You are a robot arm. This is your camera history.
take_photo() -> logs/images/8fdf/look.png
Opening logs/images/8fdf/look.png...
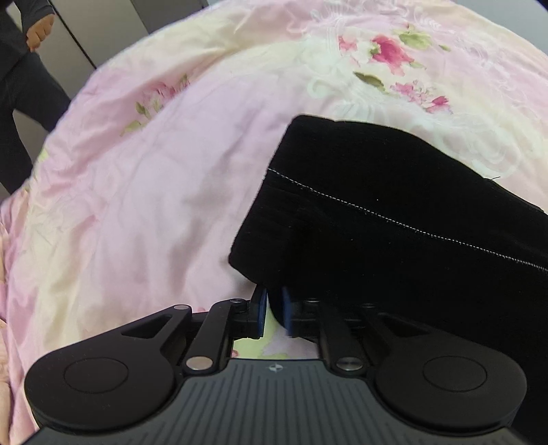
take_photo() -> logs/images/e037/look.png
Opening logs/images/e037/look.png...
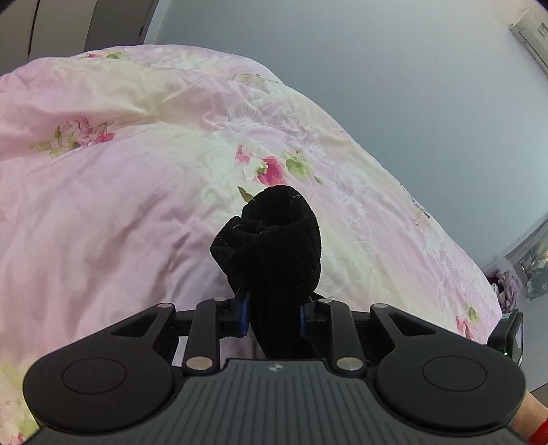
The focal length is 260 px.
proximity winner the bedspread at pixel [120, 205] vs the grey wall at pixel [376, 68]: bedspread
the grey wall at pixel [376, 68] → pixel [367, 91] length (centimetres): 17.6
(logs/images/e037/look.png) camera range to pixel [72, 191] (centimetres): 20.3
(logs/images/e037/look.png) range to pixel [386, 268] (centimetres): 41.0
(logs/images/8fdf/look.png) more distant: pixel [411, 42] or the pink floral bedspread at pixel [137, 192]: pixel [411, 42]
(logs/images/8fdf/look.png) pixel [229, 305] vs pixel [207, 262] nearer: pixel [229, 305]
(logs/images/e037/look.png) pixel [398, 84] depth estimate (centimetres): 128.4
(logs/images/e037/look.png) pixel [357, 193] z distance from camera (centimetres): 52.6
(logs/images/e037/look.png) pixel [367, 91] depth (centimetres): 139.3
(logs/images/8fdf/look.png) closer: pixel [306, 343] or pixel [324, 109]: pixel [306, 343]
